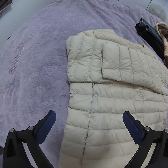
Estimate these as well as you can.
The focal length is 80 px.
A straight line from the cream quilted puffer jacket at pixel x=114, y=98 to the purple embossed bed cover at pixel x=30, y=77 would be 9.9 inches long.
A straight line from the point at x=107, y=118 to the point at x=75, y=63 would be 6.4 inches long.
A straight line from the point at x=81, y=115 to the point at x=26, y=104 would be 6.6 inches long.
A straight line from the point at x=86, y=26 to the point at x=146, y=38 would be 14.0 inches long.
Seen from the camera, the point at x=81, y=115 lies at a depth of 6.4 inches.
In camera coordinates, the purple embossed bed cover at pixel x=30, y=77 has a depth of 8.2 inches.
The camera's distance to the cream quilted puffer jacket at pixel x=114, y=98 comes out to 7.2 inches.
